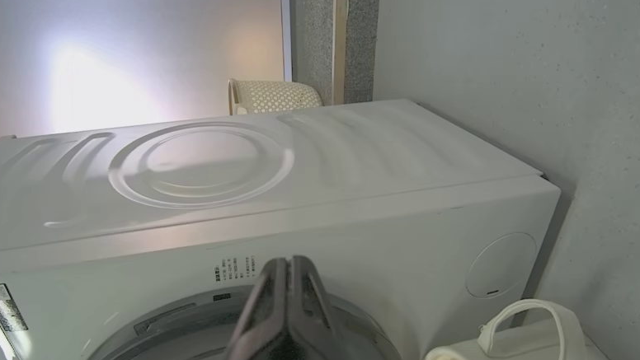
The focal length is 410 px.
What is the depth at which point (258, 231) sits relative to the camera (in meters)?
0.451

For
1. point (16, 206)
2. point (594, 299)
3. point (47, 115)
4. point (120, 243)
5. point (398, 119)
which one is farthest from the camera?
point (47, 115)

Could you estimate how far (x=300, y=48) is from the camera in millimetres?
1295

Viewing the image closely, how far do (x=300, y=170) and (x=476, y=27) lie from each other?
0.427 meters

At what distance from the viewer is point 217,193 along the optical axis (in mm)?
518

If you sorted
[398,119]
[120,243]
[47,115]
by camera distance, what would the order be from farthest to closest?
[47,115] → [398,119] → [120,243]

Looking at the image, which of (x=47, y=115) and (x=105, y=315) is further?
(x=47, y=115)

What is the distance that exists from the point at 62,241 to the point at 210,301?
175 millimetres

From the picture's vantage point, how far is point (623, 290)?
1.704 feet

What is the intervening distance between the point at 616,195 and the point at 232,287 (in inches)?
19.22

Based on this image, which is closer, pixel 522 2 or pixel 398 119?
pixel 522 2

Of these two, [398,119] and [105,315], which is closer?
[105,315]

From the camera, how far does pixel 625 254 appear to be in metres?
0.516

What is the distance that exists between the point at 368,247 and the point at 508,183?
0.221m

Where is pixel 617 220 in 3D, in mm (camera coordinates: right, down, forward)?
(370, 51, 526)

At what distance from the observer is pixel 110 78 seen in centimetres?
123.8

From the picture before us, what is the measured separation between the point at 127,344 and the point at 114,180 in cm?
22.2

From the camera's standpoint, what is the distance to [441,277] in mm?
571

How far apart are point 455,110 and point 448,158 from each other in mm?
219

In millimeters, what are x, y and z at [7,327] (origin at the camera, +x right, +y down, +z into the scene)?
(-339, 159, 398)

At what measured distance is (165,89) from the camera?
1311mm

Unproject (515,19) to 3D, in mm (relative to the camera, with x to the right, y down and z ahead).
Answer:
(301, -248, 670)

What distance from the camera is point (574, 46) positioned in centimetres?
57.2
